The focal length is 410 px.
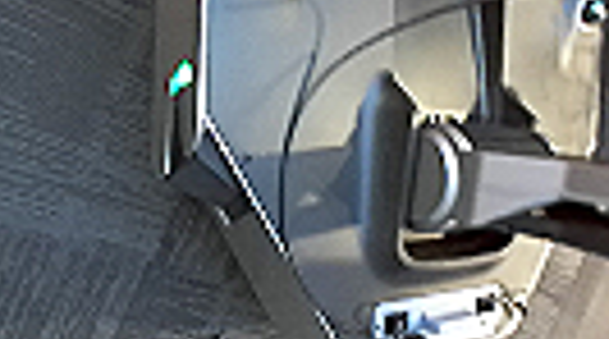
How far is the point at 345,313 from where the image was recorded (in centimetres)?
46.8

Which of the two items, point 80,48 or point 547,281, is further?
point 547,281

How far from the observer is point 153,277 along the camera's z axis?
0.660 meters

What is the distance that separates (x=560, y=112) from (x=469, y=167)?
33.9 centimetres

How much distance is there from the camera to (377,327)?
1.595ft

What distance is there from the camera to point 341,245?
458mm

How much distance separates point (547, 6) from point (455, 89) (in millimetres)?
195

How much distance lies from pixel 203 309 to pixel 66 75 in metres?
0.440

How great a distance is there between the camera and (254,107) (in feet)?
1.334

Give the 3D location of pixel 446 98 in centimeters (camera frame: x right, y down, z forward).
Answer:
(18.9, -9.5, 56.6)

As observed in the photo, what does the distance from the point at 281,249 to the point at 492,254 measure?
0.294 m

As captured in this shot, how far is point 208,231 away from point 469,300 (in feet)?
1.363

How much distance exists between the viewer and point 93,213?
0.600m

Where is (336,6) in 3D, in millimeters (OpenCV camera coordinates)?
(33, -174, 448)

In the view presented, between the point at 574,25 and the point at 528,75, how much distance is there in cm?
12.7

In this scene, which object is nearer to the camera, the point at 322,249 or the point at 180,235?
the point at 322,249

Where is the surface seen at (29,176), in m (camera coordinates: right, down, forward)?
(-0.387, 0.009, 0.552)

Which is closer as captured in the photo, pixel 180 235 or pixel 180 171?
pixel 180 171

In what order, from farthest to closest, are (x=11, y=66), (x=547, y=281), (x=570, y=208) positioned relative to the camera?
1. (x=547, y=281)
2. (x=11, y=66)
3. (x=570, y=208)

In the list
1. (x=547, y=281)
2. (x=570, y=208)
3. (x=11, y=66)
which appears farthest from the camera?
(x=547, y=281)

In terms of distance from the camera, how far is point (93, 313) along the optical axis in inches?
24.45

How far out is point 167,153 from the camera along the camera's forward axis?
44.4 cm

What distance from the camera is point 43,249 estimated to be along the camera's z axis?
1.879ft
